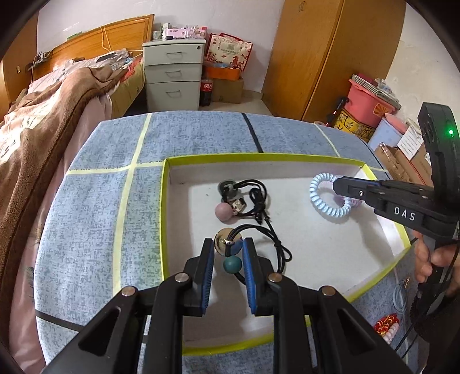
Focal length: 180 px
The physical width of the pink bead at <224, 211> comes out to 1.5 cm.
The direct distance between the blue cloth at <82, 215> and the teal bead at <232, 264> works out to 15.0 cm.
